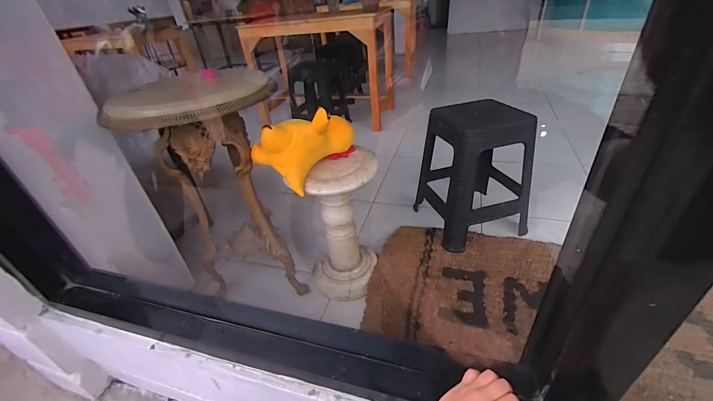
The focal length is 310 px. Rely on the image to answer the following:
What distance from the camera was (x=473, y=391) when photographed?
44.9cm

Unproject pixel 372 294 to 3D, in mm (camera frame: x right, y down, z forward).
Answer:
(52, 311, 1046)

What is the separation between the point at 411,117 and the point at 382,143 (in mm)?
278

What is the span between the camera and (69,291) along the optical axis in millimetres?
773

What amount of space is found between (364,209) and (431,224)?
1.059 feet

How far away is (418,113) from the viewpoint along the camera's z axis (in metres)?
2.249

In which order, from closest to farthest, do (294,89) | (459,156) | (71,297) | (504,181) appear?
(71,297) → (459,156) → (504,181) → (294,89)

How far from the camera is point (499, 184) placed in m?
1.459

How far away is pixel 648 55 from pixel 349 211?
31.59 inches

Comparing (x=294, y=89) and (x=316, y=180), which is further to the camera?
(x=294, y=89)

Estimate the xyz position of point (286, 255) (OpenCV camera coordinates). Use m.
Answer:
(-0.230, 0.182, 1.041)

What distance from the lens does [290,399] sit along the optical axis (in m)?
0.584

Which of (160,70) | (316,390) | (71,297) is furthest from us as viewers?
(160,70)

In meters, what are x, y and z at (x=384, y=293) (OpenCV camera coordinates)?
(0.094, 0.310, 1.046)

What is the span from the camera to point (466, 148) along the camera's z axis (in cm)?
101.4

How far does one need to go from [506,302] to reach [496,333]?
0.120 meters

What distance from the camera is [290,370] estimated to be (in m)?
0.585

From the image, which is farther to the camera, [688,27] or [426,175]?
[426,175]

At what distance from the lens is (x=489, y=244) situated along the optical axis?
1.203 metres

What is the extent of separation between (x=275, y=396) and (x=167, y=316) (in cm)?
30.1

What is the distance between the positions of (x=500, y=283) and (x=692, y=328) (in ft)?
1.495

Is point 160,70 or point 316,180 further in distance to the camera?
point 160,70

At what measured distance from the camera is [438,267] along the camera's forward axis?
113.8 centimetres
